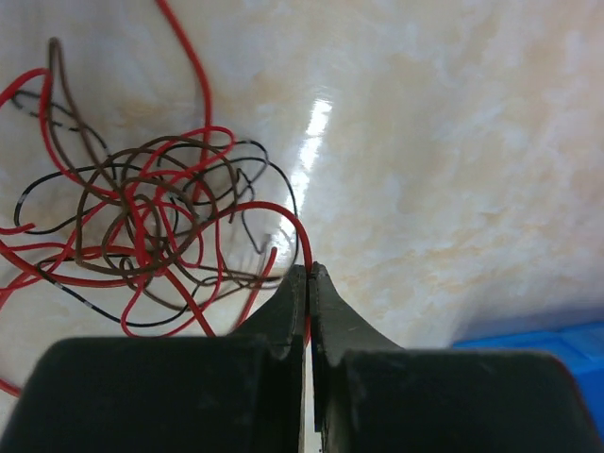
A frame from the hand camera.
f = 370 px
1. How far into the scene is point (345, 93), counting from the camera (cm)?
roughly 17.9cm
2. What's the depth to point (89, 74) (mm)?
roughly 139mm
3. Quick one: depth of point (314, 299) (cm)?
roughly 10.5cm
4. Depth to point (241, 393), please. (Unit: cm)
roughly 3.2cm
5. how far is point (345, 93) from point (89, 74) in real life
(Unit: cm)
roughly 11.0cm
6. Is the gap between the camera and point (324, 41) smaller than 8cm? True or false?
false
